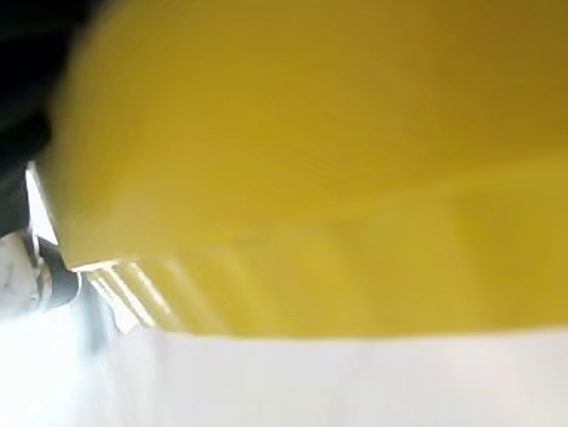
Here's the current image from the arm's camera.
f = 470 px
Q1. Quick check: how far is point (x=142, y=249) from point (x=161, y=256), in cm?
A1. 0.4 cm

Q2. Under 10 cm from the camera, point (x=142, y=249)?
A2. yes

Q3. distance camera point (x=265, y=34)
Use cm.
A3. 6.2 cm

